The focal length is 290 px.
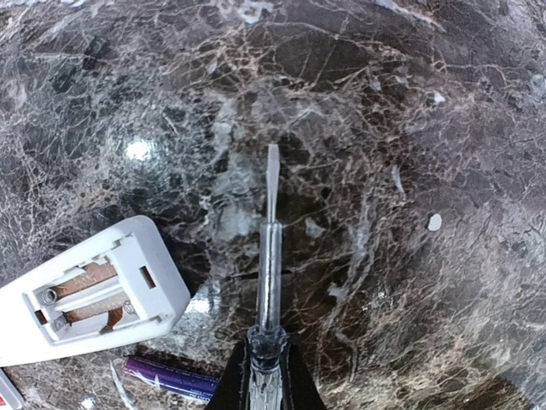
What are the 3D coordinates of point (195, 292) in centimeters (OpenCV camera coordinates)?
(-2.4, 3.0, 9.6)

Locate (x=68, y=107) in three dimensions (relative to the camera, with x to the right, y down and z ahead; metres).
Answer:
(-0.074, -0.037, 0.089)

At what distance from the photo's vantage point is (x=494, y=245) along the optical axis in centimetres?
8.5

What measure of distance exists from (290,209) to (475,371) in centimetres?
11.4

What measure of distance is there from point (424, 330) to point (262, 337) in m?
0.061

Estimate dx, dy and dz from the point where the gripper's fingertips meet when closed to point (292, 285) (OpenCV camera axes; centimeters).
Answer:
(0.9, -2.6, -0.1)

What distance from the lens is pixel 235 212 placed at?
9.0 centimetres

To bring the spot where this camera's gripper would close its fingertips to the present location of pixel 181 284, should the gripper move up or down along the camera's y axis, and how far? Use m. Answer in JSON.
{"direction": "up", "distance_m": 0.027}

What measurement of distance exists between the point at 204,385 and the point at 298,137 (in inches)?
3.71

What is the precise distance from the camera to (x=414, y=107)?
0.081 meters

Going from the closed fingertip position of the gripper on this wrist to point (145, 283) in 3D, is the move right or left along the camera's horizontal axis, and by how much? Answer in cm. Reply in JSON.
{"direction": "left", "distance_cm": 3.4}

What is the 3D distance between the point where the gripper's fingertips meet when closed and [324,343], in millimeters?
21

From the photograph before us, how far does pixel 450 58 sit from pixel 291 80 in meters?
0.057

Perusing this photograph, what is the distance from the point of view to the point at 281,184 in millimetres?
88

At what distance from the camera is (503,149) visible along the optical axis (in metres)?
0.079

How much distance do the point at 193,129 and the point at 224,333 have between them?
0.071 metres

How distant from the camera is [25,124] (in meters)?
0.091

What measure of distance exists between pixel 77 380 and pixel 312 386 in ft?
0.413

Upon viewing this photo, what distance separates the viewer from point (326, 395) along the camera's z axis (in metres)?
0.099

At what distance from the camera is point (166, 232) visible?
0.093 m

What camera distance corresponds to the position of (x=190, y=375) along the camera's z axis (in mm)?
97

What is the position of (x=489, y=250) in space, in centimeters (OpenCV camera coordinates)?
(8.3, 1.7, 8.5)
